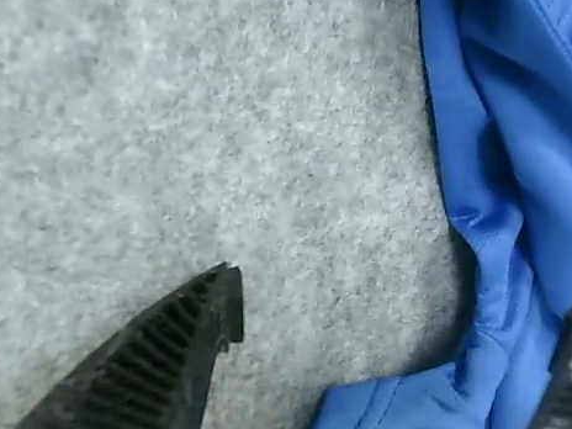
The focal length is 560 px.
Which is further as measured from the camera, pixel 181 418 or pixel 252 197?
pixel 252 197

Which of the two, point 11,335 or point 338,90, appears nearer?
point 11,335

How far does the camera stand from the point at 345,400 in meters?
0.152

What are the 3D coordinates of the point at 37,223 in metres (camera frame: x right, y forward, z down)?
(-0.050, 0.112, 0.002)

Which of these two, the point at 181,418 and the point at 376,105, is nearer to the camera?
the point at 181,418

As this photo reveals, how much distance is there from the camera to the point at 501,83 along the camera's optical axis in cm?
14.1

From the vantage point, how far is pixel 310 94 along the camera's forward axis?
0.132 m

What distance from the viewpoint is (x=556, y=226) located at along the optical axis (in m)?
0.152

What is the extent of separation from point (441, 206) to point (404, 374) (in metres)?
0.049

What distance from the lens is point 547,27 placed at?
123 mm

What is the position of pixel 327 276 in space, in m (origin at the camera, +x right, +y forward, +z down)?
(0.011, 0.144, 0.016)

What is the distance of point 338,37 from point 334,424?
10.0 cm

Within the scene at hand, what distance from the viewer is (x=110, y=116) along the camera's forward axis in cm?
11.4

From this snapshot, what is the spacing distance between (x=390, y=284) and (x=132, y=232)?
0.235ft

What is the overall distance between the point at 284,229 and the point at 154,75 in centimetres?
4.7

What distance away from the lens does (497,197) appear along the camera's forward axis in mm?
155

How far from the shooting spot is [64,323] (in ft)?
0.386

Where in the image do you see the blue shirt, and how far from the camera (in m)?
(546, 101), 0.138 m
